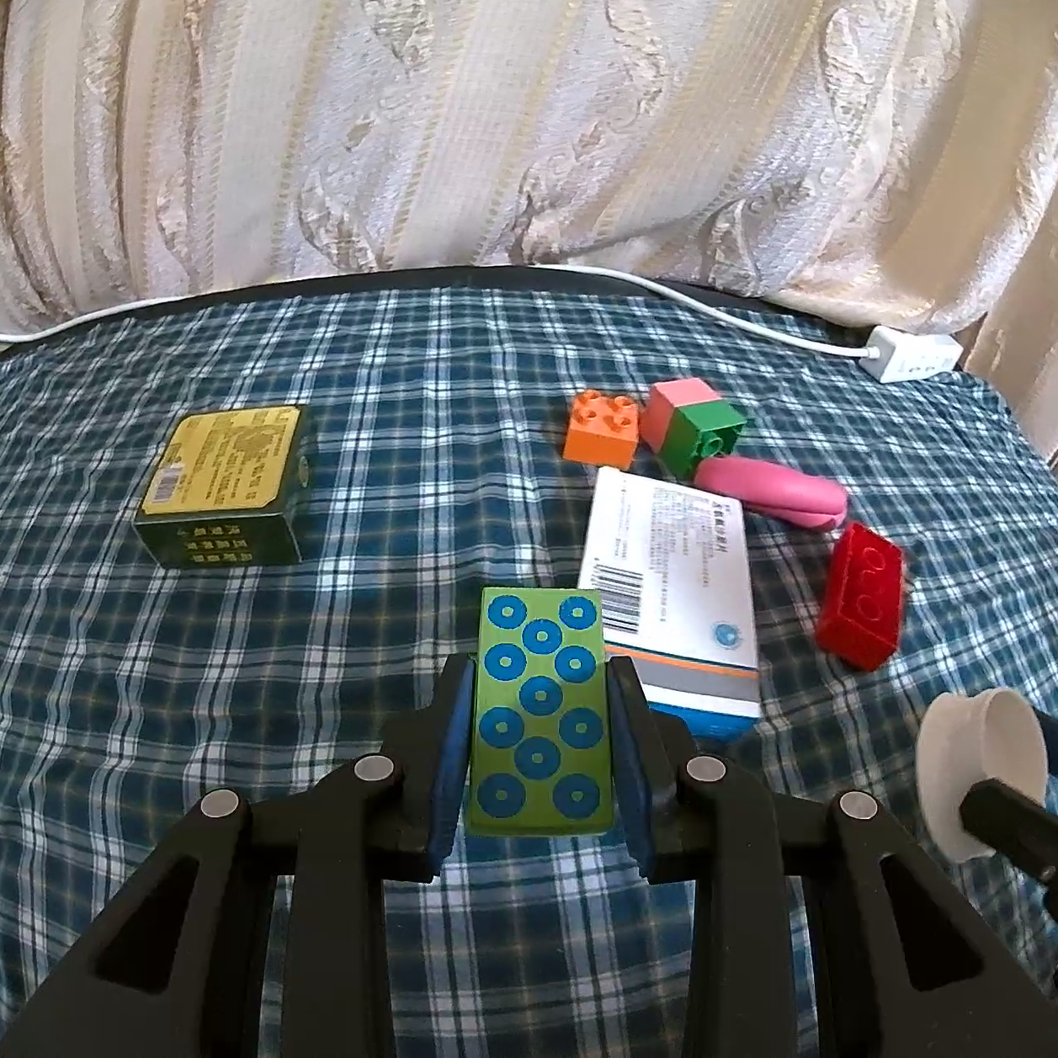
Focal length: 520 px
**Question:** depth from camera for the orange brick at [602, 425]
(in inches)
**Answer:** ~9 in.

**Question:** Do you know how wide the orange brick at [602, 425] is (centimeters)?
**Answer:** ~3 cm.

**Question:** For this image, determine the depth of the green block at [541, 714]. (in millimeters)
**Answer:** ~109 mm.

